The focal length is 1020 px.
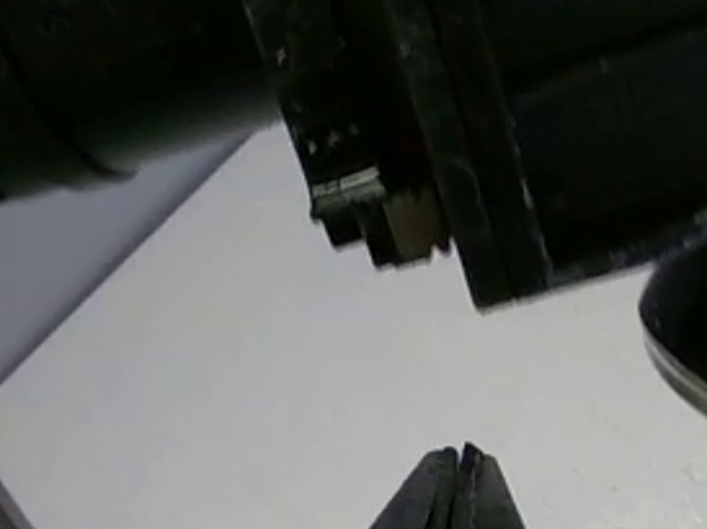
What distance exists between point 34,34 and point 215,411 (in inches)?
18.67

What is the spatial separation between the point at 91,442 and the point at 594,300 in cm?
32.1

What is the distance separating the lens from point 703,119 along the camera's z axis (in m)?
0.125

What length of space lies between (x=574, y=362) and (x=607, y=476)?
0.068 meters

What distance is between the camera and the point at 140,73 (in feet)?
0.465

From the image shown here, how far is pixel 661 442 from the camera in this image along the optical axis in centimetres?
43.9

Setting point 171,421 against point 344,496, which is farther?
point 171,421

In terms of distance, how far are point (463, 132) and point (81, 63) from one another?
55 millimetres

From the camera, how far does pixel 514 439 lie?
480mm

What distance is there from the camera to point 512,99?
0.122 metres

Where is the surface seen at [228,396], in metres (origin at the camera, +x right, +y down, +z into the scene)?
(-0.071, 0.077, 0.601)

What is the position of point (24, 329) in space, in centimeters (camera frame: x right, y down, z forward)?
(-22.1, 4.6, 72.4)

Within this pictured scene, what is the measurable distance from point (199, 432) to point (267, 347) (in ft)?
0.205

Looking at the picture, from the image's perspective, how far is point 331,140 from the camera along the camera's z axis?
126mm

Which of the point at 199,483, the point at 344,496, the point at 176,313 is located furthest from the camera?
the point at 176,313

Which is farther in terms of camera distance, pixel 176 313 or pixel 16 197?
pixel 176 313

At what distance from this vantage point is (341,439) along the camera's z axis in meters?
0.536

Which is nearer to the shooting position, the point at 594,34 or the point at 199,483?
the point at 594,34

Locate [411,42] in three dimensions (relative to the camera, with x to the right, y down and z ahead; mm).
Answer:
(7, -24, 113)

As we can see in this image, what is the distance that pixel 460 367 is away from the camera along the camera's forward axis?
1.726ft

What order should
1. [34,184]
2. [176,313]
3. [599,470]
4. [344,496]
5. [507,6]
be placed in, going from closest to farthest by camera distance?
[507,6] < [34,184] < [599,470] < [344,496] < [176,313]

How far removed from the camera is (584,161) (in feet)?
0.413

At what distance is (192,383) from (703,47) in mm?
529
